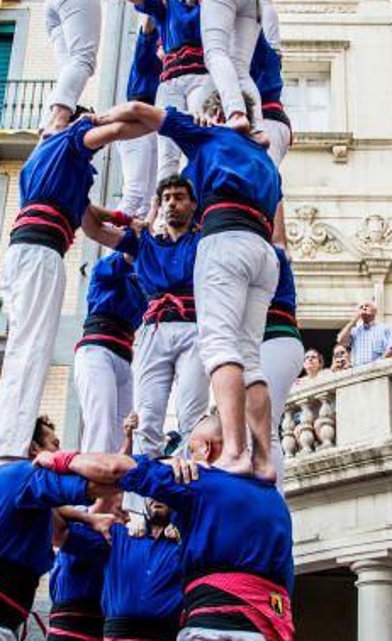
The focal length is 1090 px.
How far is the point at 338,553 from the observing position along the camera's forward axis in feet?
35.3

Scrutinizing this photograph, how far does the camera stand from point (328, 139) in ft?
60.6

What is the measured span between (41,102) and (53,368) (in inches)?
181

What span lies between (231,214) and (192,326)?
109 cm

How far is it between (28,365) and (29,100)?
40.4 ft

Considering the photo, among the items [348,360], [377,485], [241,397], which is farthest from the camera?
[348,360]

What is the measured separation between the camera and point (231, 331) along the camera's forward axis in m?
5.85

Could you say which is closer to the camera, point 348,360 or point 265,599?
point 265,599

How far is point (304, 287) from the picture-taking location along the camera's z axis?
17677mm

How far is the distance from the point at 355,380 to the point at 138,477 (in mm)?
6433

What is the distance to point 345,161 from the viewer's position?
60.6 feet

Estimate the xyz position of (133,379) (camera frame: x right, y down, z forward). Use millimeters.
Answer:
(-421, 389, 7393)

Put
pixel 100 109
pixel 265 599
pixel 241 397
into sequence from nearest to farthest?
pixel 265 599, pixel 241 397, pixel 100 109

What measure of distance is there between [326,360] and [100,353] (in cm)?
1136

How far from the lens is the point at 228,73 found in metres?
6.82

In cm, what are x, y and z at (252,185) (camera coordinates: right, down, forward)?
(31, -75, 608)

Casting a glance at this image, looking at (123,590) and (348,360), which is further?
(348,360)

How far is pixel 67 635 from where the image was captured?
6301 mm

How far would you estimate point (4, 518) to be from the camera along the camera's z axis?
494 cm

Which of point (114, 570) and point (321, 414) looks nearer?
point (114, 570)

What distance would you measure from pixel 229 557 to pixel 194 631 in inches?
13.1

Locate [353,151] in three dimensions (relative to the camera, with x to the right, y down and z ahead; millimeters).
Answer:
(2693, -2876, 18574)

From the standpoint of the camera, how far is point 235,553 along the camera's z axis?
4.72 meters
